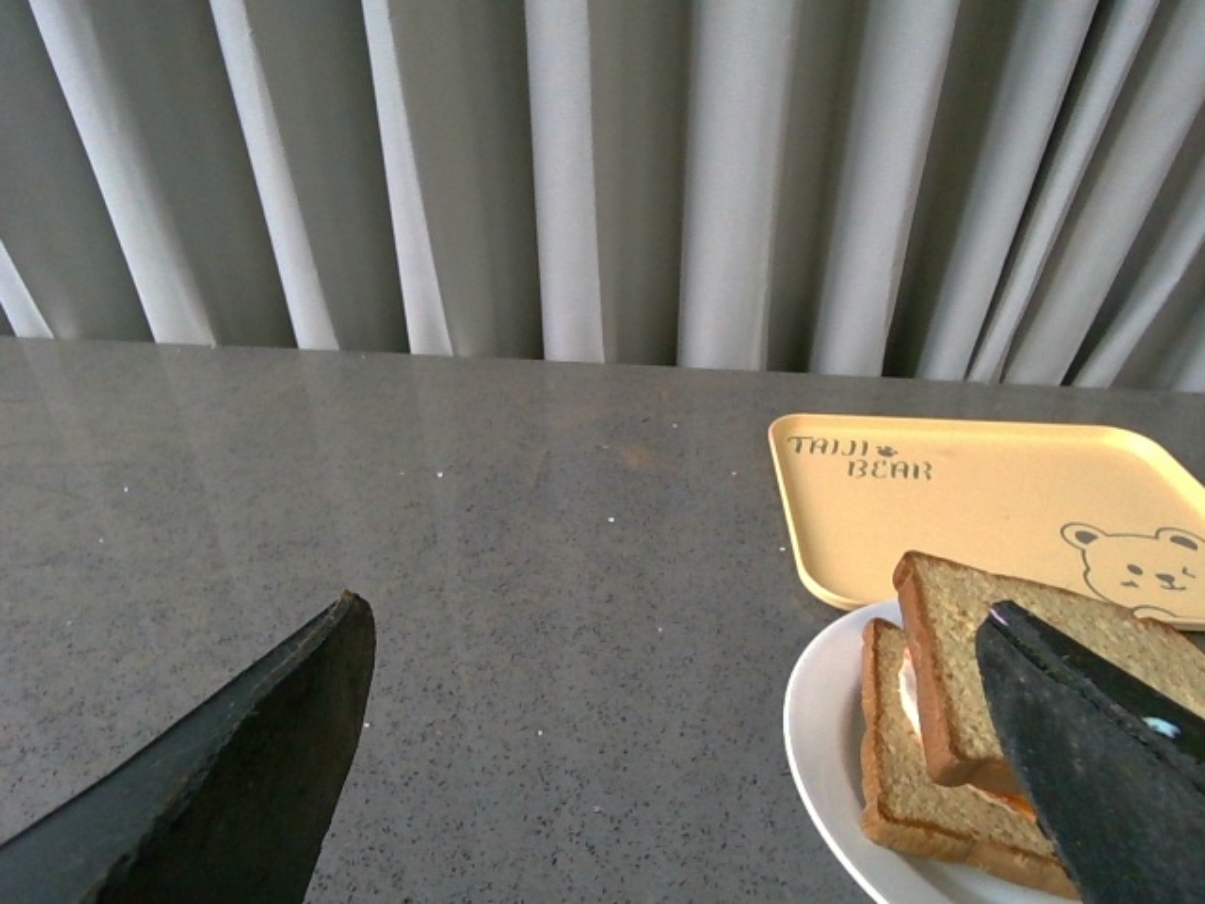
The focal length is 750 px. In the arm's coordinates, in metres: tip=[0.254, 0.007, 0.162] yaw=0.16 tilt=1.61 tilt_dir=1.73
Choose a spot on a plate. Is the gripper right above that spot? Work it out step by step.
Plate: pixel (829, 744)
Spot straight below the gripper: below the picture
Gap right in the picture ≈ 0.099 m
Gap up in the picture ≈ 0.158 m
Picture right, in the arm's axes = (cos(yaw), sin(yaw)) = (cos(0.16), sin(0.16)) = (0.987, 0.159)
Picture up, in the arm's axes = (-sin(yaw), cos(yaw)) = (-0.159, 0.987)
Move = gap right * picture right + gap up * picture up = 0.099 * (0.987, 0.159) + 0.158 * (-0.159, 0.987) = (0.073, 0.172) m
New position = tip + move = (0.254, 0.007) + (0.073, 0.172) = (0.327, 0.179) m
Length of the move = sqrt(0.073^2 + 0.172^2) = 0.187 m
Lined up (within 0.02 m)? 0.187 >= 0.02, so no
